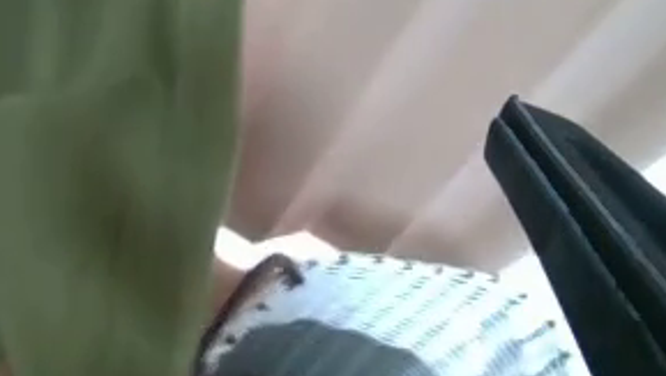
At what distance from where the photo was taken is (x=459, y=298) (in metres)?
0.806

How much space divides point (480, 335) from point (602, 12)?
36.1 cm

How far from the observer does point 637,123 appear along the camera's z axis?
103.2 centimetres

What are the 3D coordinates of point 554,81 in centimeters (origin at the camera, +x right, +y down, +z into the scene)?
(25.0, -12.4, 94.5)

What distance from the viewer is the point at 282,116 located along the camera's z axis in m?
0.945

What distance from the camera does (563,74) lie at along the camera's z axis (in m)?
0.937

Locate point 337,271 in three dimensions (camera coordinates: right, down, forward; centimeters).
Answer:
(0.1, 8.3, 77.9)

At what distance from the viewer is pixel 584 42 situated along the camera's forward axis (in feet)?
2.933

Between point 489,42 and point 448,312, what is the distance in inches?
11.66

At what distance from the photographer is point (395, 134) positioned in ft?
3.299

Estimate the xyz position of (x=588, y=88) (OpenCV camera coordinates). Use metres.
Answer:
(0.291, -0.117, 0.961)

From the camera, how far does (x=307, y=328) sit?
0.872 m

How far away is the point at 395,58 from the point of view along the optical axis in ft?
2.867

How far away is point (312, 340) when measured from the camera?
88.1 cm
